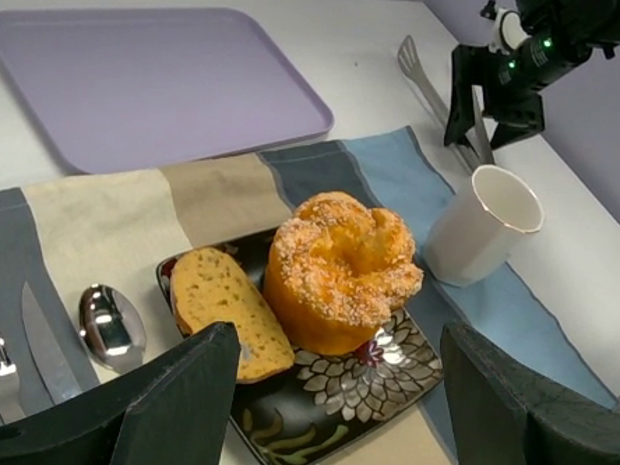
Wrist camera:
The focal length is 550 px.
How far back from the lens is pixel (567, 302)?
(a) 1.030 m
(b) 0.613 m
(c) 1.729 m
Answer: b
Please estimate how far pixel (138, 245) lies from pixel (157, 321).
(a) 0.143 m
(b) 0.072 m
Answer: b
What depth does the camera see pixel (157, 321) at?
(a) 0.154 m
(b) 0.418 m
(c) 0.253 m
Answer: b
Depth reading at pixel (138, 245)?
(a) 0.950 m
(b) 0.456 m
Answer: b
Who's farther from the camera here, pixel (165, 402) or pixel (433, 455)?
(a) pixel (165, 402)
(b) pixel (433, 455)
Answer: b
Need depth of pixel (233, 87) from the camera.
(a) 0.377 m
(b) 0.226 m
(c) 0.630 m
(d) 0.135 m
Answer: c
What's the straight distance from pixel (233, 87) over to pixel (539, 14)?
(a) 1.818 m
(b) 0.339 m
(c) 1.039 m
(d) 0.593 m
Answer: b
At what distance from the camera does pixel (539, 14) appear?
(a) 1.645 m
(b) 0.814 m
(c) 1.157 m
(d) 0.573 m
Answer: d
